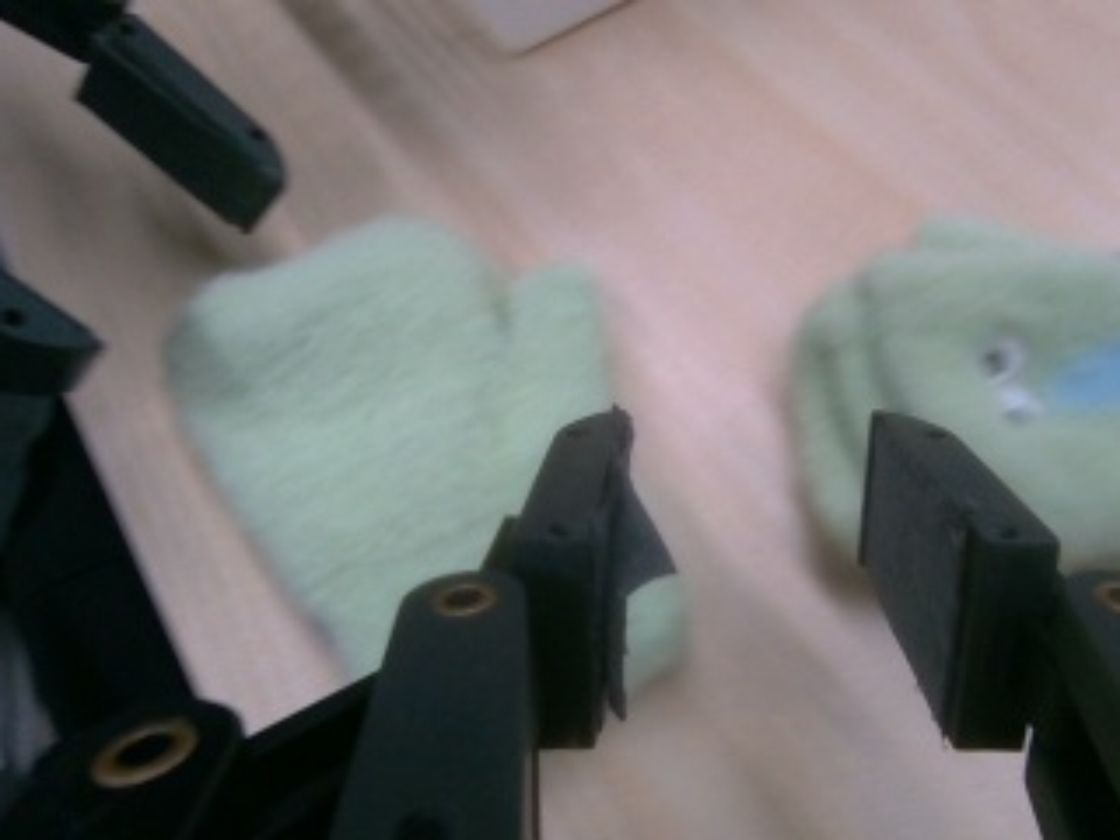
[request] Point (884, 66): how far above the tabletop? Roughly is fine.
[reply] 0 millimeters
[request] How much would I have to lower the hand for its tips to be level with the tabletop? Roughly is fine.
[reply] 42 millimeters
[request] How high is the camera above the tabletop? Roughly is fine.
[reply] 147 millimeters
